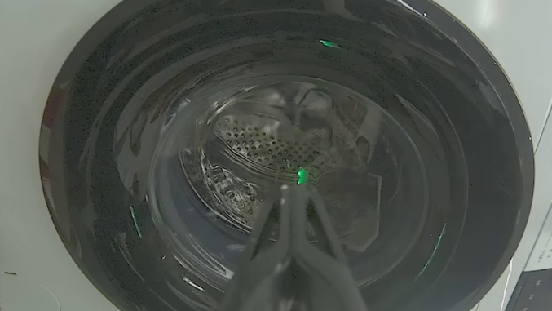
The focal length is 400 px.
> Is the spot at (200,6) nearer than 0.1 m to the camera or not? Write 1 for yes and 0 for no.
0
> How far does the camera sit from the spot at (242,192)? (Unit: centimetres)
50.3 cm
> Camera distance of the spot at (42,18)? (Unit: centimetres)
37.5 cm
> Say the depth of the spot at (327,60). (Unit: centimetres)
35.2 cm
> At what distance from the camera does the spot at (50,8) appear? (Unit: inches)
14.6 in
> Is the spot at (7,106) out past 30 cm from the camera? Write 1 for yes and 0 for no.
1
